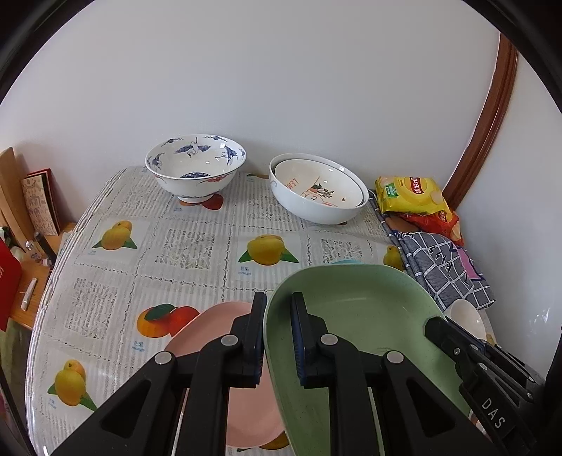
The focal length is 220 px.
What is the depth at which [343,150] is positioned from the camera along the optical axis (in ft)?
1.519

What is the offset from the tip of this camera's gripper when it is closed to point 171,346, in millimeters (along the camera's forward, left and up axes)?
(48, 105, -66)

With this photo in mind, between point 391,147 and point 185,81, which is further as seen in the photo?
point 391,147

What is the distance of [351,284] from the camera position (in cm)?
14.5

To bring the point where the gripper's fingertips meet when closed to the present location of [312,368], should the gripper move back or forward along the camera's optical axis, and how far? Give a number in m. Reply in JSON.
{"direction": "back", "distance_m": 0.062}

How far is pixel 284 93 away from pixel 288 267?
0.342 meters

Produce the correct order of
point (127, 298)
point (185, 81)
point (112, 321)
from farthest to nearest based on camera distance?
point (185, 81) → point (127, 298) → point (112, 321)

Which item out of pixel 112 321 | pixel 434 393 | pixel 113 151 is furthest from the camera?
pixel 113 151

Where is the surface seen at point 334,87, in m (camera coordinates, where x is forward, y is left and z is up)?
(0.354, -0.118, 0.327)

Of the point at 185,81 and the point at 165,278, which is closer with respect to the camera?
the point at 165,278

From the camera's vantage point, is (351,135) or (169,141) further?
(351,135)

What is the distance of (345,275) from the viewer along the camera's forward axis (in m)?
0.141

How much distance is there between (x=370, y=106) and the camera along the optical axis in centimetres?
38.4

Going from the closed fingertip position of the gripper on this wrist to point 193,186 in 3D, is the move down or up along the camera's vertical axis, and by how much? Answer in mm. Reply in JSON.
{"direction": "up", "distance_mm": 121}

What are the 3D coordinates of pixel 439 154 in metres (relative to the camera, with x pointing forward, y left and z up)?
(0.470, -0.484, 0.270)

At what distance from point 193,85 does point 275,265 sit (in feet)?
1.256

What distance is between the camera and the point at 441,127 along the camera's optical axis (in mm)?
405

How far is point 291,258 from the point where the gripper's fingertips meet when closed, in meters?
0.190

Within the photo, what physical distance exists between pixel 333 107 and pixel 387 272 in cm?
39.7

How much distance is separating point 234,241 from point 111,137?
40.7 cm

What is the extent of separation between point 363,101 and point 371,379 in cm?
50.7

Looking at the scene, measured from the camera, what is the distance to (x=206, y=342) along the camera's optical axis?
0.673 feet

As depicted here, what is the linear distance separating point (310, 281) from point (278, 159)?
33.3 cm

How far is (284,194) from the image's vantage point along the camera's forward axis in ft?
1.110

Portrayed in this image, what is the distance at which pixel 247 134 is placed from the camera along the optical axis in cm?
41.6

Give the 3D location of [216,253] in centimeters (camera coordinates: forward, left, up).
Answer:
(29.7, 8.6, -1.3)

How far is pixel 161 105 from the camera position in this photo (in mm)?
334
